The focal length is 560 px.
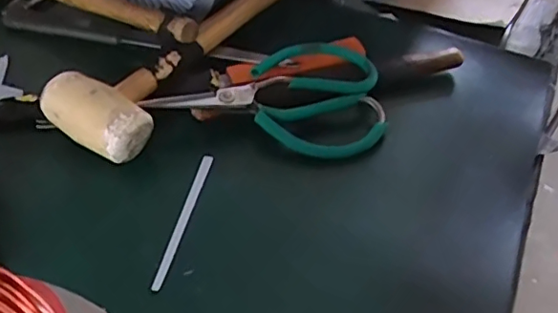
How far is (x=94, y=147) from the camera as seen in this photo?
388 mm

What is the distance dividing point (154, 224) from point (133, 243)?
0.018 meters

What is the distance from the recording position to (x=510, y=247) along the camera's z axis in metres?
0.375

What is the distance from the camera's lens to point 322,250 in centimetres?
36.2

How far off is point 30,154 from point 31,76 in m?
0.094

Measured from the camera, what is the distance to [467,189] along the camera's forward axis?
1.341ft

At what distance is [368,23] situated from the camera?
560mm

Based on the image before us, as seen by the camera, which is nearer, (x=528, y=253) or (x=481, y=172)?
(x=481, y=172)

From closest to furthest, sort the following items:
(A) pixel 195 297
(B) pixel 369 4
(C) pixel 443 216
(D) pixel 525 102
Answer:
(A) pixel 195 297
(C) pixel 443 216
(D) pixel 525 102
(B) pixel 369 4

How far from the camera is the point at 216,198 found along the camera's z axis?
0.384 m

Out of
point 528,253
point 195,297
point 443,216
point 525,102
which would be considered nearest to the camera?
point 195,297

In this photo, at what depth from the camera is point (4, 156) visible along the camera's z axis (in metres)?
0.410

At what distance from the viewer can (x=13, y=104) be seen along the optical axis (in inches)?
16.97

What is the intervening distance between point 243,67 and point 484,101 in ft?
0.655

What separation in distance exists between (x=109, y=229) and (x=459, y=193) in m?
0.245

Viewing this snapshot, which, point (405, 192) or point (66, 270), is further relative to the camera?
point (405, 192)

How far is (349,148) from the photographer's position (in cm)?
41.6

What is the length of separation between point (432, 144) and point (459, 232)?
0.256 feet

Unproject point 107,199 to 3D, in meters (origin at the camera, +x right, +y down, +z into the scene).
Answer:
(-0.117, 0.030, 0.386)

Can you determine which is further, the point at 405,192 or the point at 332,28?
the point at 332,28

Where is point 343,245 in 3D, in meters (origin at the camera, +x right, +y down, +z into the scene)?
(0.042, 0.058, 0.367)

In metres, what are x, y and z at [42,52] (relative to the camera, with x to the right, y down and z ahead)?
(-0.208, -0.092, 0.496)

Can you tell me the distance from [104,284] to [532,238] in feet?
4.070
